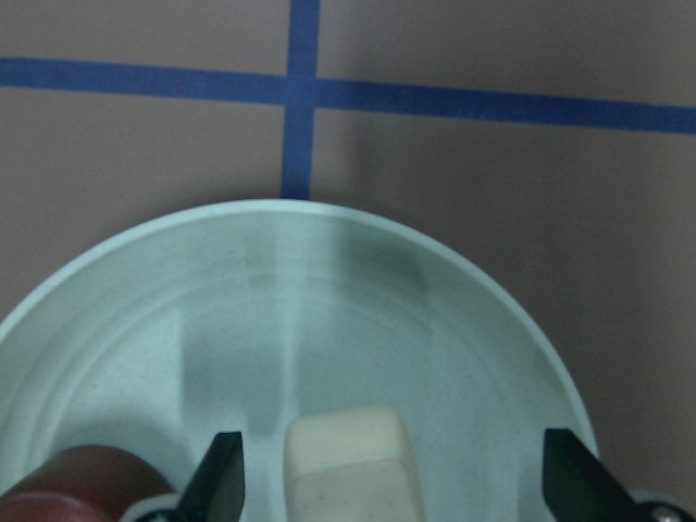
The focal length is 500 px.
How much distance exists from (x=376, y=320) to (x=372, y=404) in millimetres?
28

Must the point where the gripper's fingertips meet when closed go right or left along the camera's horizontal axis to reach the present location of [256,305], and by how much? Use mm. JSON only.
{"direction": "left", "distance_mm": 43}

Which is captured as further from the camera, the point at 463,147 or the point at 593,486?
the point at 463,147

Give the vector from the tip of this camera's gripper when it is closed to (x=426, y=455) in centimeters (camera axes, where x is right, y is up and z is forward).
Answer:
(1.3, -0.8, 1.1)

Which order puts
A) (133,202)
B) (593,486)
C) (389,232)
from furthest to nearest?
1. (133,202)
2. (389,232)
3. (593,486)

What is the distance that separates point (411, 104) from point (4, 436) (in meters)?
0.165

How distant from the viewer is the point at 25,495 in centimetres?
13.2

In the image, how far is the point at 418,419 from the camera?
6.70 inches

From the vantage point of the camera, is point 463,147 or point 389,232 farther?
point 463,147

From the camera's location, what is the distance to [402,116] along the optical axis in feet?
0.558

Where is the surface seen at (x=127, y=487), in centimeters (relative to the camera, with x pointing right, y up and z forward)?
(-6.5, -6.6, 14.4)

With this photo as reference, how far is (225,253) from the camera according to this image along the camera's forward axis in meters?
0.156

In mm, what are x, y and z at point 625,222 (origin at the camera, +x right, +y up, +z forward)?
(96, 13, 177)

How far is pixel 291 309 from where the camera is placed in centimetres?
16.5

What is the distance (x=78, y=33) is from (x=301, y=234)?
0.325ft

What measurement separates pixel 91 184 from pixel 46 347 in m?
0.053

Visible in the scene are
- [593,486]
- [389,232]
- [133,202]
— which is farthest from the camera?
[133,202]

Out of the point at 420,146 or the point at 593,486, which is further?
the point at 420,146

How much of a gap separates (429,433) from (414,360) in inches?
1.02

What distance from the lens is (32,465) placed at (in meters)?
0.158

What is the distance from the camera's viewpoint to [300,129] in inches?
6.61

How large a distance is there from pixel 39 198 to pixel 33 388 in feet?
0.198

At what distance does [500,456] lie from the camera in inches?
6.67

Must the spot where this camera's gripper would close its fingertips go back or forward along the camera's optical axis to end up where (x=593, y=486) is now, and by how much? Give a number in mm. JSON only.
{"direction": "back", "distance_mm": 45}

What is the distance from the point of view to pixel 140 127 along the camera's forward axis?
164 millimetres

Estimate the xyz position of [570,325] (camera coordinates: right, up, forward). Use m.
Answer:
(0.076, -0.023, 0.177)

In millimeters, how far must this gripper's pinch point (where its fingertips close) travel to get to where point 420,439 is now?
15
